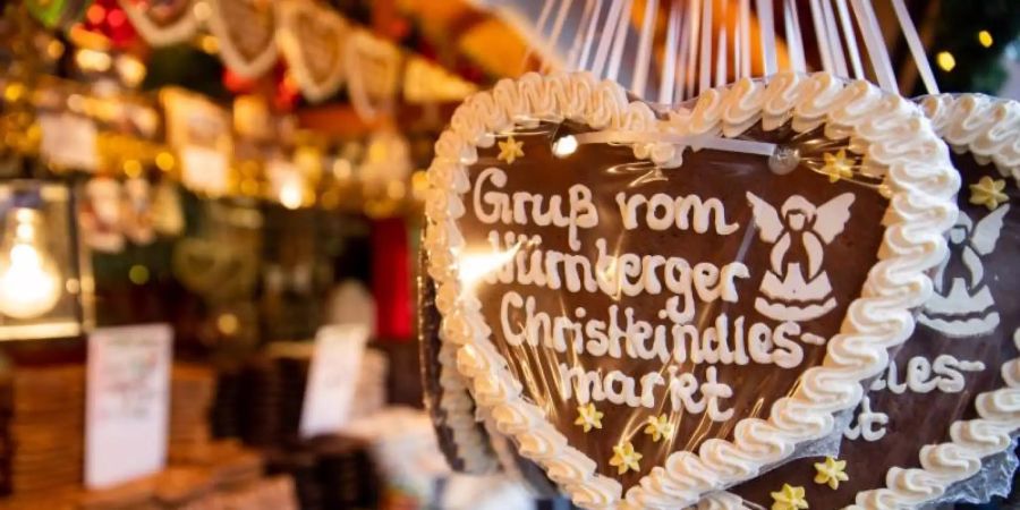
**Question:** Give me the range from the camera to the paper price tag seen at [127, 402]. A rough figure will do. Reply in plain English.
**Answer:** Approximately 143cm.

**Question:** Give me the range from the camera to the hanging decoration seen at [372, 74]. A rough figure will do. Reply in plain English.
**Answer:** Approximately 204cm.

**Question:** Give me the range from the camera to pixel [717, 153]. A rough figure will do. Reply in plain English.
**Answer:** Approximately 68cm.

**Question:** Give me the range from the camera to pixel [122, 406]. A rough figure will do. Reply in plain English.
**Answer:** Approximately 143cm.

